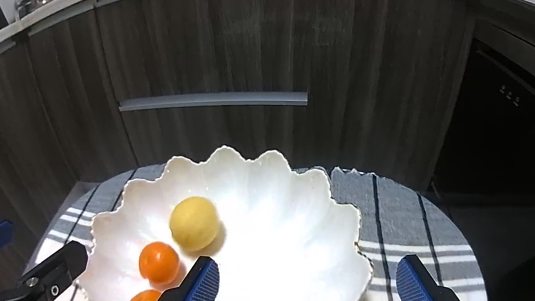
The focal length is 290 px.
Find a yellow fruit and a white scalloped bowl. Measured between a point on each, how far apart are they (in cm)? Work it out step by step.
Yellow fruit: at (194, 223), depth ~ 27.8 cm
White scalloped bowl: at (294, 234), depth ~ 30.9 cm
Offset in the image plane ~ 10.2 cm
Depth offset = 30.9 - 27.8 = 3.1 cm
Distance = sqrt(offset in the image plane**2 + depth offset**2) = sqrt(10.2**2 + 3.1**2) = 10.7 cm
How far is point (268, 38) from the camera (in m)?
0.622
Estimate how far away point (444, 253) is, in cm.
30.8
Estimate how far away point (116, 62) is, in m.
0.632
